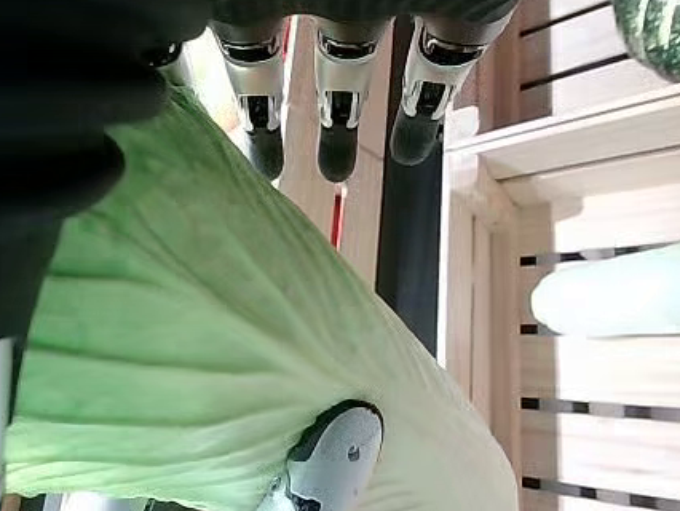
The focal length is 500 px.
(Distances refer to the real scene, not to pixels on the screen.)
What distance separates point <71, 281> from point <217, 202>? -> About 2.9 cm
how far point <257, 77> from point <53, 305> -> About 9.0 cm
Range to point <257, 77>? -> About 14.3 cm
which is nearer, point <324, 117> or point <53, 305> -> Point <53, 305>
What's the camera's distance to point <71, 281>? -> About 7.7 cm
